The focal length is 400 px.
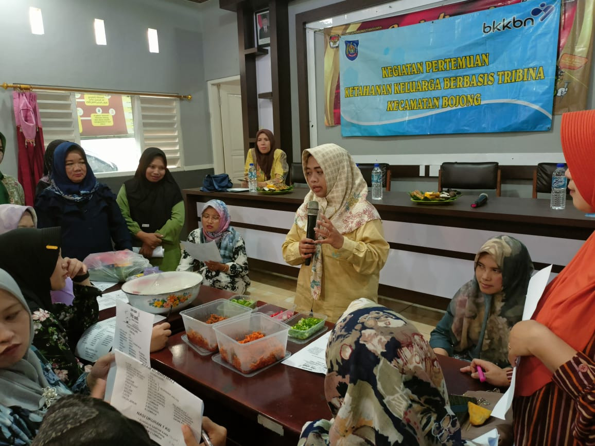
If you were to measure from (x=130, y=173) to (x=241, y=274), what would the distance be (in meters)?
3.44

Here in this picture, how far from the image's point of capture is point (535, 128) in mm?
3658

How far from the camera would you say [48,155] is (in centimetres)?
276

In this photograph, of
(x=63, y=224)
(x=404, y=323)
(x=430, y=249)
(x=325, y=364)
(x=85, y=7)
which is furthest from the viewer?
(x=85, y=7)

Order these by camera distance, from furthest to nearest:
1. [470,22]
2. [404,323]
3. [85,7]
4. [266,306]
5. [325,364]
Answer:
[85,7] > [470,22] > [266,306] > [325,364] > [404,323]

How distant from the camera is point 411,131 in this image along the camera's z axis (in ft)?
14.4

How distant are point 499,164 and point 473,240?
1617mm

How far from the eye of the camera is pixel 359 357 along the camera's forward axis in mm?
653

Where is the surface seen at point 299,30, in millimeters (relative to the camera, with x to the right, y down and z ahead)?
(29, -2448, 5035)

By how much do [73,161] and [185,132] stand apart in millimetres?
3880

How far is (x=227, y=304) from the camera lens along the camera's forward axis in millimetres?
1479

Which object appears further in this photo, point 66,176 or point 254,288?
point 254,288

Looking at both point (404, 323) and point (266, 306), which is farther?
point (266, 306)

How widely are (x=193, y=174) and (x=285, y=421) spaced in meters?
5.62

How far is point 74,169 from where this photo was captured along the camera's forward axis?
2322mm

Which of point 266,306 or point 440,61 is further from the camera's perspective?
point 440,61

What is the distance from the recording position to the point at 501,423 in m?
0.97

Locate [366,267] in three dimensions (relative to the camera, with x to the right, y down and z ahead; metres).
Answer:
(0.32, 0.21, 1.84)

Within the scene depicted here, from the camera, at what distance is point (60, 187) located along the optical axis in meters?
2.32

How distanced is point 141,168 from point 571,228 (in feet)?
9.14

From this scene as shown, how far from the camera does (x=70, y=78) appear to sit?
4781 mm

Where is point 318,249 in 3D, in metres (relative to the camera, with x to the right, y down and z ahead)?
(0.11, 0.13, 1.96)

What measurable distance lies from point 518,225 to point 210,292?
1.88 metres
